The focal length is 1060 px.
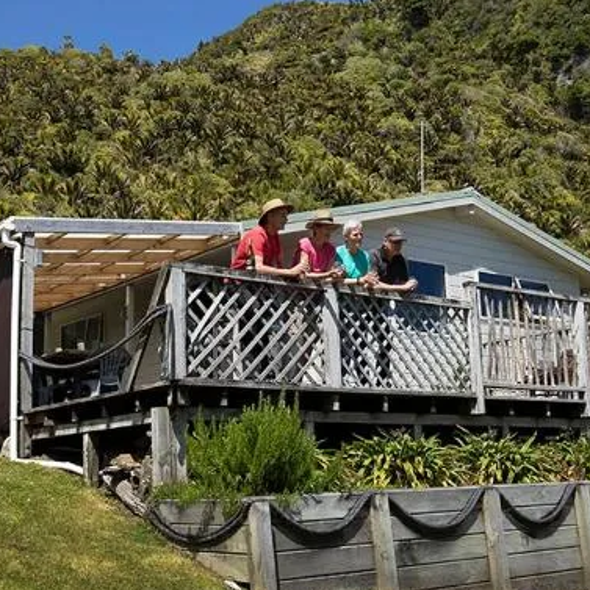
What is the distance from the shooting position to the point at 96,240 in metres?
12.3

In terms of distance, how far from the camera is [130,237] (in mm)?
12241

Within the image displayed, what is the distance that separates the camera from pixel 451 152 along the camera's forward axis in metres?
39.3

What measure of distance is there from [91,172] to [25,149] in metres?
2.32

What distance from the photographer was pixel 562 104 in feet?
164

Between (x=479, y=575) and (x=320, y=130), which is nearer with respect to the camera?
(x=479, y=575)

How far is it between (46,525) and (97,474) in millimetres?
1377

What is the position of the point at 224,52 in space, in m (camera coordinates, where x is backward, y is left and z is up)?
(-58.41, 3.88, 13.35)

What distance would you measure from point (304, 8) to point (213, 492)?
60307 millimetres

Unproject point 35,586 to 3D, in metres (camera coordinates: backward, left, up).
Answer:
(-6.84, 1.67, -1.88)

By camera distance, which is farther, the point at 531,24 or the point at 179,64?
the point at 531,24

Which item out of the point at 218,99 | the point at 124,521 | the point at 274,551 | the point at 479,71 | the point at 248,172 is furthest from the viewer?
the point at 479,71

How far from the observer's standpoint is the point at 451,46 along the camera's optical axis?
56103mm

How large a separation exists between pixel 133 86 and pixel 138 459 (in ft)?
108

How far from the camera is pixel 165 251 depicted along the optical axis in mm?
13439

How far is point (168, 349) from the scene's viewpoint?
8.59 meters

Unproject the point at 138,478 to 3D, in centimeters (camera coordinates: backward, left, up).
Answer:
(-902, 133, -156)

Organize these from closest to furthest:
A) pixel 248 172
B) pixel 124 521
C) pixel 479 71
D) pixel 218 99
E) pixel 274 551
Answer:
pixel 274 551 → pixel 124 521 → pixel 248 172 → pixel 218 99 → pixel 479 71

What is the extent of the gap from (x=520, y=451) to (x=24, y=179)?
22.0 m

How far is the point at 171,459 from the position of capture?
8.47m

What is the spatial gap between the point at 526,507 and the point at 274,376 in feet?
7.91

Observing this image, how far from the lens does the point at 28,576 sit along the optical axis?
22.9 ft
